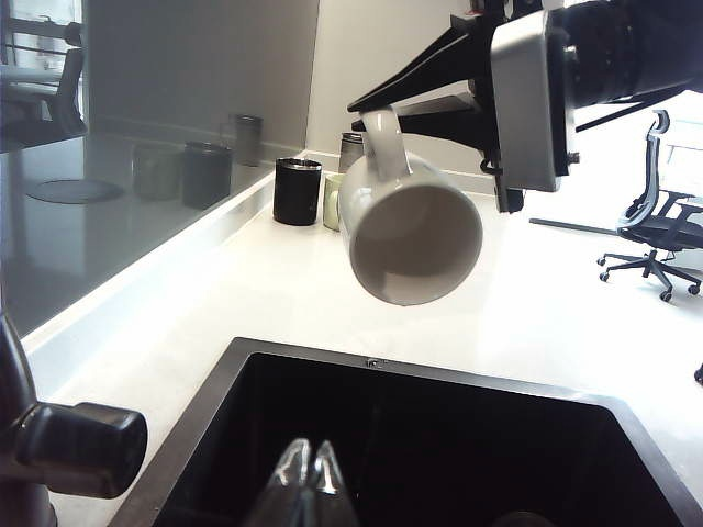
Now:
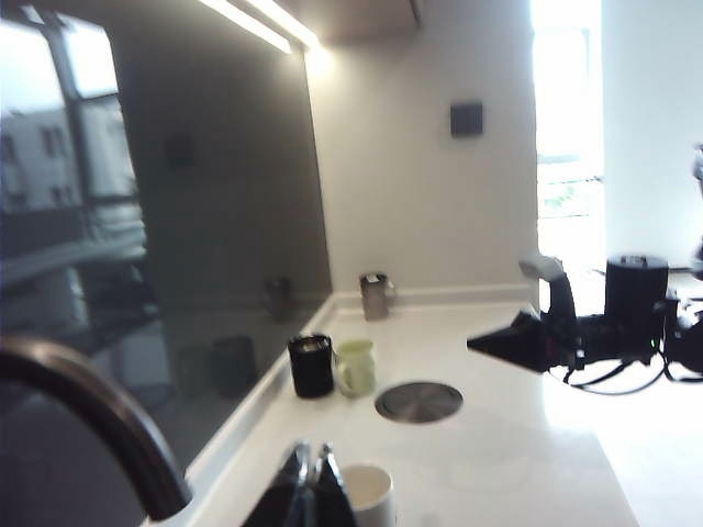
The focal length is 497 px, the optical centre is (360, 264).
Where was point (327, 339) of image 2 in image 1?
[319, 166]
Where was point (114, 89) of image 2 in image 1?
out of view
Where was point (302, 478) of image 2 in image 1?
on the gripper
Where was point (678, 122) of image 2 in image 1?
hidden
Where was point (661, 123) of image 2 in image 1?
hidden
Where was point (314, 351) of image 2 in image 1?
[306, 171]
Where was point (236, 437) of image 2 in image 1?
[216, 234]
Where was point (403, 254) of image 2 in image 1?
hidden
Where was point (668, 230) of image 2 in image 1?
[602, 189]
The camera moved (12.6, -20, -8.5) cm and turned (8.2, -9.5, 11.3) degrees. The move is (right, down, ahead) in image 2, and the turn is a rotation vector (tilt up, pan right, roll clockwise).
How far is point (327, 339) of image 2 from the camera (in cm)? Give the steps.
Match in image 1: (319, 166)
Lens distortion: small
Without the rotation = (319, 166) rotated by (-8.2, 9.5, -11.3) degrees = (390, 240)
Shift in y = 240 - 339 = -99 px
Pixels from centre = 240 - 264 = -24 px
Depth = (focal length * move down - pixels from centre * move ahead) / shift = (497 * (-20) - (-24) * (-8.5)) / (-99) = (-9940 - 204) / (-99) = -10144 / (-99) = 102.5 cm
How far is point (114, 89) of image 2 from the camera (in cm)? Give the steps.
Match in image 1: out of view, so can't triangulate
Estimated depth: about 61.3 cm
